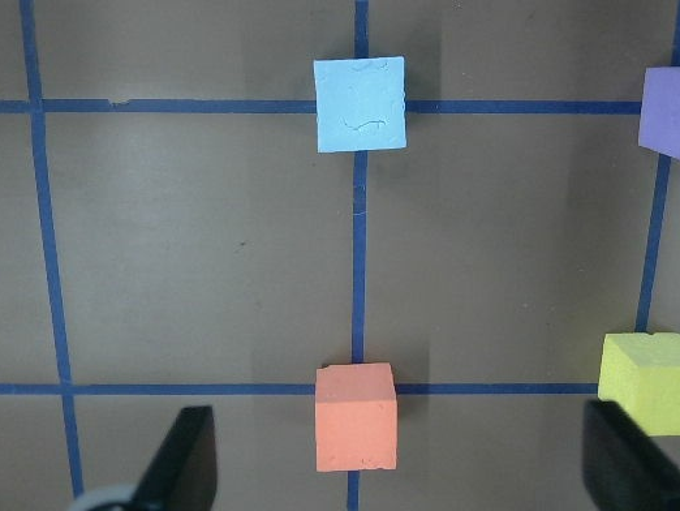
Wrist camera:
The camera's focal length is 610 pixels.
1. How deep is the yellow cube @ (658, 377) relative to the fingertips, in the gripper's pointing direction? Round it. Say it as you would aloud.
Twenty-eight centimetres
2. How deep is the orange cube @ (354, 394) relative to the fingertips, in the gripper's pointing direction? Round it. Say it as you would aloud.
Twenty-nine centimetres
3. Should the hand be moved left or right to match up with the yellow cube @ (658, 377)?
Right
